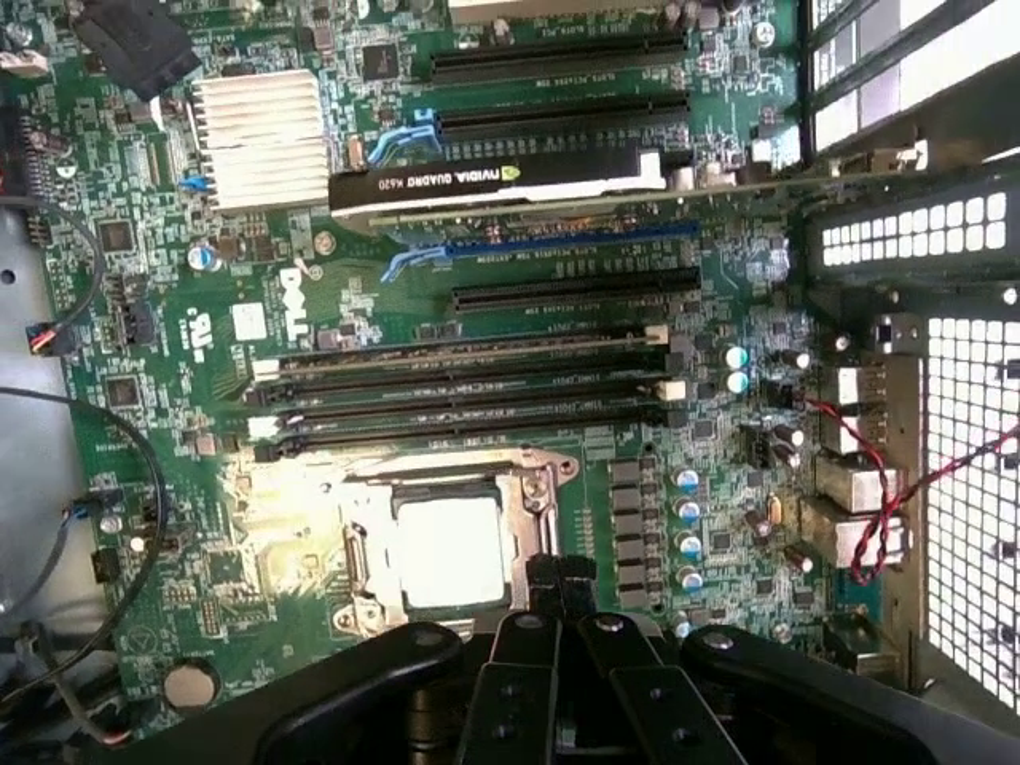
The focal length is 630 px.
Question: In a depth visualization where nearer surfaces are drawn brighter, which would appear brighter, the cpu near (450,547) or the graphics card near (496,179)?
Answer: the graphics card

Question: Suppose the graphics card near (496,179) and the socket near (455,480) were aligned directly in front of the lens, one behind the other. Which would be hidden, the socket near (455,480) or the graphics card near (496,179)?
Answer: the socket

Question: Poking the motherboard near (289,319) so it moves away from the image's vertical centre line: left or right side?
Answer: right

